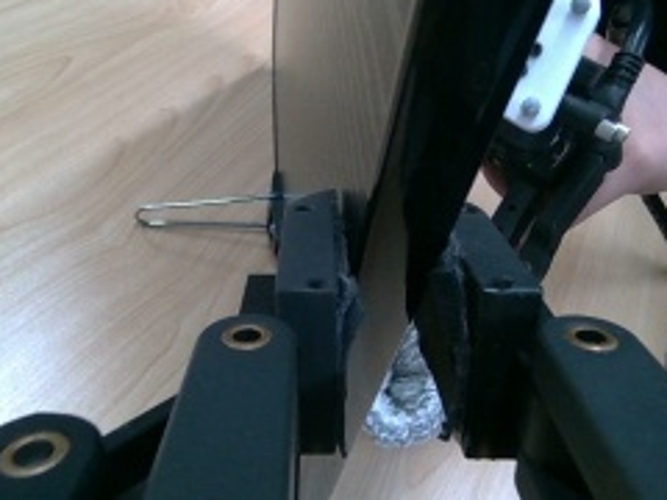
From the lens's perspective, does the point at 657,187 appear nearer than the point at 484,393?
No

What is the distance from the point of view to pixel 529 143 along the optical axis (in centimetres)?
20.8

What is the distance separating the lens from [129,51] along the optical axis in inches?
14.28

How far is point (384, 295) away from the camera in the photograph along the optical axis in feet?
0.31

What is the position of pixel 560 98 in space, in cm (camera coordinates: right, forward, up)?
(6.9, 18.4, 4.6)

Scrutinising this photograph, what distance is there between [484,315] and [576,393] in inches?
0.66

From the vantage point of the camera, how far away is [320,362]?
82mm

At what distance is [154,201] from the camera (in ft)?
1.01

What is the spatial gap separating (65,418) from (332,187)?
81 millimetres

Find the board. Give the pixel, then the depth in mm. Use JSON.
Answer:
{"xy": [384, 112], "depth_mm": 75}

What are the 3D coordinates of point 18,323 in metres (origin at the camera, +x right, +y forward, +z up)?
(-0.131, 0.247, -0.031)

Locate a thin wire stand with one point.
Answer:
(204, 209)

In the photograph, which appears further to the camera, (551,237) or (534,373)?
(551,237)

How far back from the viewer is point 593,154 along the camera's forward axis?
0.700 ft

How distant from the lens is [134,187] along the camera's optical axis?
0.31 metres

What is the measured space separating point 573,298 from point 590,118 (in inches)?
9.23

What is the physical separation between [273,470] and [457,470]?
265 mm

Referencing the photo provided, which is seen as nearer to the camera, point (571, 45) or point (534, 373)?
point (534, 373)

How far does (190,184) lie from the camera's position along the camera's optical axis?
1.067ft
